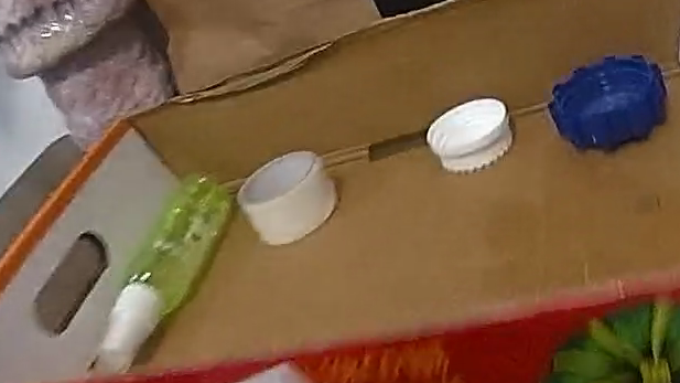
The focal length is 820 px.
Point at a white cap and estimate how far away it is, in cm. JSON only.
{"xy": [470, 137], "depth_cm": 36.7}
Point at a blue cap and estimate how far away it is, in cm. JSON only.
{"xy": [611, 103], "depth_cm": 32.2}
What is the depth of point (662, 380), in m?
0.181
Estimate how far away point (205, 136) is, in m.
0.470
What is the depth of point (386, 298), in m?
0.334
